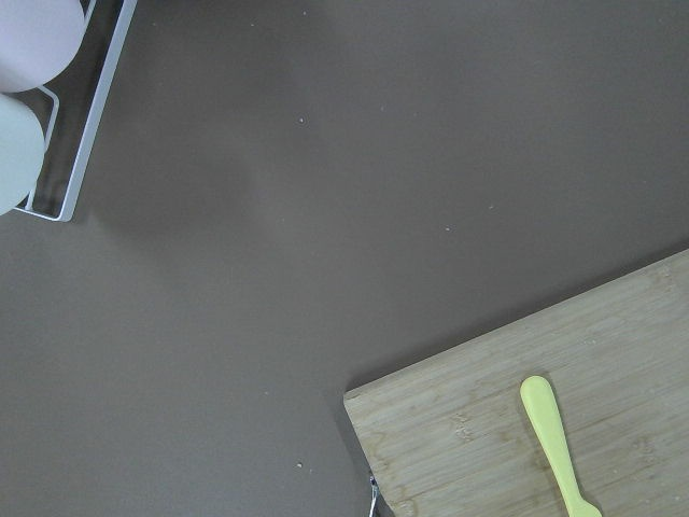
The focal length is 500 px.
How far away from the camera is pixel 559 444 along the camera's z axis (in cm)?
34.6

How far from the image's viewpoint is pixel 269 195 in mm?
366

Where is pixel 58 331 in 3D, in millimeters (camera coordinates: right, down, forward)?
(-212, 52, 370)

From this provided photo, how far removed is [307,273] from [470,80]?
184mm

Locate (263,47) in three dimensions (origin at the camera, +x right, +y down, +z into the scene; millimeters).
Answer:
(-59, -155, 363)

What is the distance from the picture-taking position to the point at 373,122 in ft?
1.195

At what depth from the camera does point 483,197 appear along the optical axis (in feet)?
1.199

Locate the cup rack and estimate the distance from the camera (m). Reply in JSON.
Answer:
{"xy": [65, 129], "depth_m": 0.359}

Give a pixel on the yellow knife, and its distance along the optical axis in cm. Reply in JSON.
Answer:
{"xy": [554, 442], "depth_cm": 34.6}

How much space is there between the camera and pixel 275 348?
1.212 ft

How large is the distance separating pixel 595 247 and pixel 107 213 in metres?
0.359

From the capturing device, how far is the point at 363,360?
36.9 cm

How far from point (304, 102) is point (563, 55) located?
0.191 meters

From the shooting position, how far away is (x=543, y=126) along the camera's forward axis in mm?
364

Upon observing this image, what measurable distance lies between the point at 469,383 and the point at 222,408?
7.13 inches

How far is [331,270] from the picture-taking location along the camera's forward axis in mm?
367
